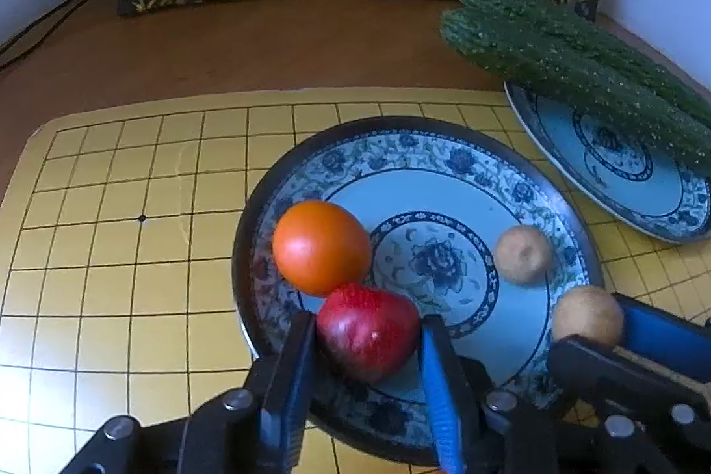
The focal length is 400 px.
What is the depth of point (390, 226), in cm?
16.3
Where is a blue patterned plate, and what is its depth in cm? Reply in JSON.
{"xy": [433, 190], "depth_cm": 17.6}
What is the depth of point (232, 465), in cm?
6.0
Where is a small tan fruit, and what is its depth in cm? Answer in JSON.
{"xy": [523, 254], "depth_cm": 14.0}
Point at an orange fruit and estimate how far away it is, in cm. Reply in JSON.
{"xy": [321, 248], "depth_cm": 12.3}
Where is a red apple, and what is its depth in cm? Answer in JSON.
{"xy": [368, 328], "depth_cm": 10.5}
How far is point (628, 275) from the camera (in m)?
0.170
